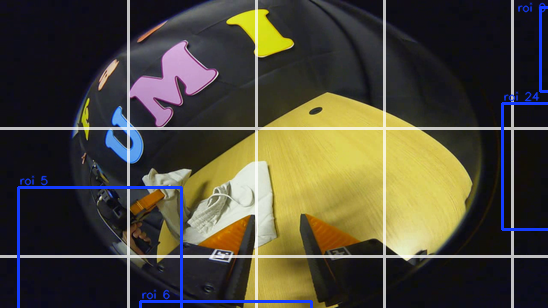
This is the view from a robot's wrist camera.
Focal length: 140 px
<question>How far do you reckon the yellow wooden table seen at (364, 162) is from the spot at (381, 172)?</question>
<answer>The yellow wooden table seen at (364, 162) and the spot at (381, 172) are 0.041m apart.</answer>
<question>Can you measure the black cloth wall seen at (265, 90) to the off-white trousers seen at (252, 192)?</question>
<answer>The vector from the black cloth wall seen at (265, 90) to the off-white trousers seen at (252, 192) has a length of 0.425m.</answer>
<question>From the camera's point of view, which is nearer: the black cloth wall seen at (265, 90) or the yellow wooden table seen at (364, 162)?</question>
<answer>Of the yellow wooden table seen at (364, 162) and the black cloth wall seen at (265, 90), the one nearer the lens is the yellow wooden table.</answer>
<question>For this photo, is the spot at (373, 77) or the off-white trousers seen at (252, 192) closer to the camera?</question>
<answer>Between the spot at (373, 77) and the off-white trousers seen at (252, 192), the lens is nearest to the off-white trousers seen at (252, 192).</answer>
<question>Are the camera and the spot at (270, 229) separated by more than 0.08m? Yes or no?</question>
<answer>Yes.</answer>
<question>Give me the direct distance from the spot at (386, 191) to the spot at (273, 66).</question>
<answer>The spot at (273, 66) lies at a distance from the spot at (386, 191) of about 0.545m.</answer>
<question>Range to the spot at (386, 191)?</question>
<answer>The scene depth at the spot at (386, 191) is 0.144m.</answer>
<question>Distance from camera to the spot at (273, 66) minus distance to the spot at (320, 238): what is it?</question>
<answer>The spot at (273, 66) is farther from the camera than the spot at (320, 238) by 0.325m.</answer>
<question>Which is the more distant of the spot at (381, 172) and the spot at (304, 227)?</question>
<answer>Of the spot at (381, 172) and the spot at (304, 227), the one with the larger depth is the spot at (381, 172).</answer>
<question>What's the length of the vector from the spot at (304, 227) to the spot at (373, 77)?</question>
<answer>The spot at (373, 77) lies at a distance from the spot at (304, 227) of about 0.612m.</answer>
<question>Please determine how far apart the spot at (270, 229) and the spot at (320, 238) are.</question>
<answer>The distance from the spot at (270, 229) to the spot at (320, 238) is 0.136m.</answer>
